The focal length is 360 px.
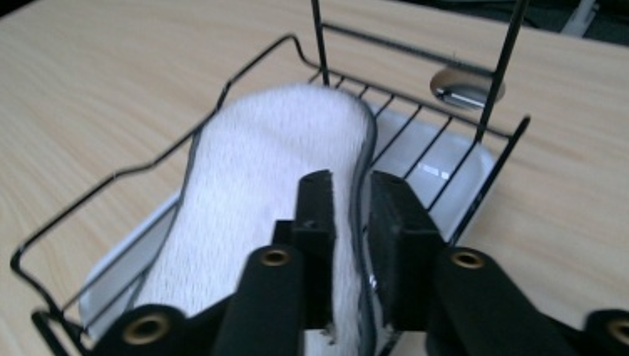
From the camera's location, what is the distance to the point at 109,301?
0.171 metres

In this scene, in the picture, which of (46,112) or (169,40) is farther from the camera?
(169,40)

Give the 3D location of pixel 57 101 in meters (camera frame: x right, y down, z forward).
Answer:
(-0.226, -0.068, 0.316)

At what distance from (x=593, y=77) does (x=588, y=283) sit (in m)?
0.147

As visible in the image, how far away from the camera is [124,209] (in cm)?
23.0

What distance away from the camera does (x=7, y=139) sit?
294 millimetres

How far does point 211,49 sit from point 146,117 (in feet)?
0.298

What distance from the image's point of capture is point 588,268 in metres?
0.166

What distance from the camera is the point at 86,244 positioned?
0.717ft

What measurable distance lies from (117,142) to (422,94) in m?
0.224

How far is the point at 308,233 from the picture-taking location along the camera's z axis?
73mm

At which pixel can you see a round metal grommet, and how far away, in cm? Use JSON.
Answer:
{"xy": [465, 91], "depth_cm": 24.5}

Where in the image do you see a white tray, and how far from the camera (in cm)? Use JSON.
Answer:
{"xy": [452, 156], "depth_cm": 18.7}

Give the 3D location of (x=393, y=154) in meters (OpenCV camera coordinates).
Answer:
(0.042, -0.013, 0.194)

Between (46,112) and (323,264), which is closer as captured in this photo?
(323,264)

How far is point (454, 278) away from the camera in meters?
0.062

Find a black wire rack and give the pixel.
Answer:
[127, 174]

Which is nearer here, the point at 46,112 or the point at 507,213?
the point at 507,213

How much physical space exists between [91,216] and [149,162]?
49mm

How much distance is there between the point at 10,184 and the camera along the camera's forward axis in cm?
26.1
